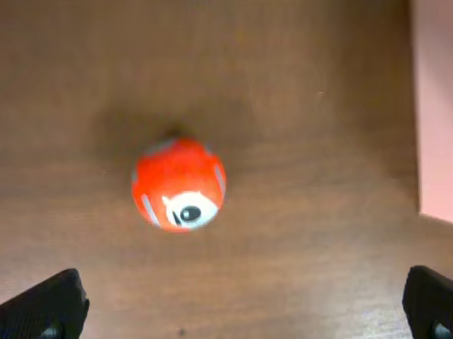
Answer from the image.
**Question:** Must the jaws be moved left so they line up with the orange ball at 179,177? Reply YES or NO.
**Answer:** YES

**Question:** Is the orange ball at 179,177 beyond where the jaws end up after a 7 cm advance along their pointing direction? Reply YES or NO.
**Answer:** YES

